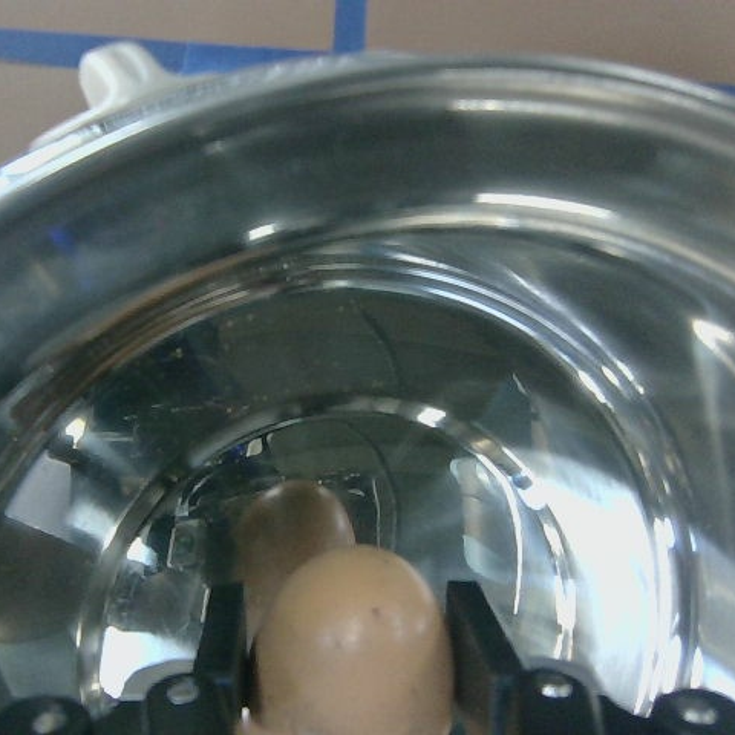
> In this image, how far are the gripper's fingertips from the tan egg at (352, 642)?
23 millimetres
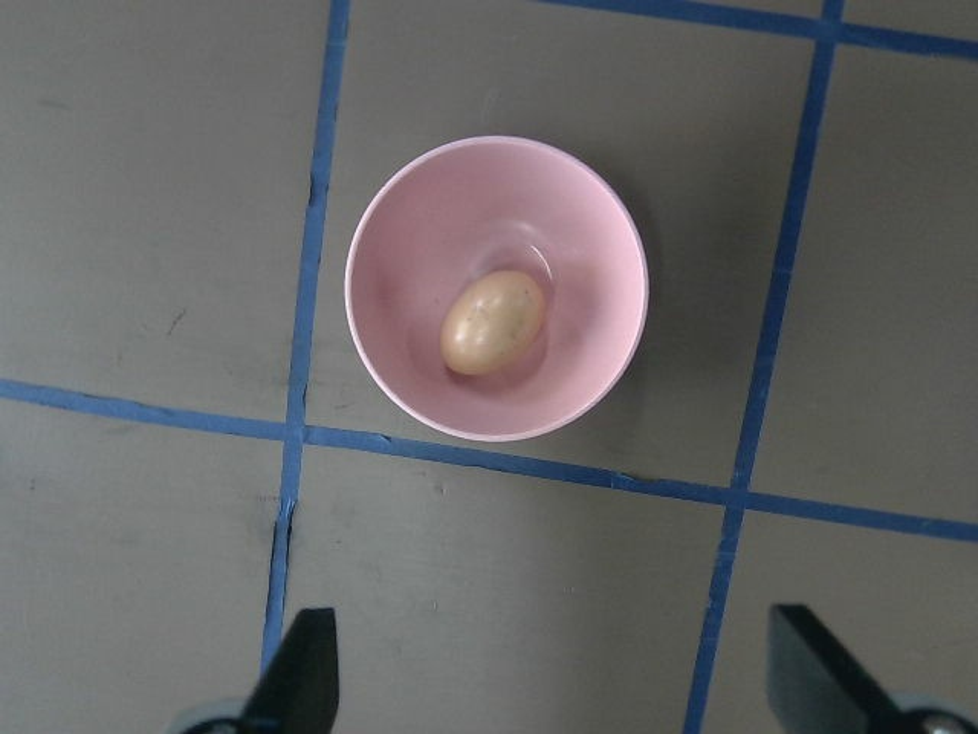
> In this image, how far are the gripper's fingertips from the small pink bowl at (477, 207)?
230 millimetres
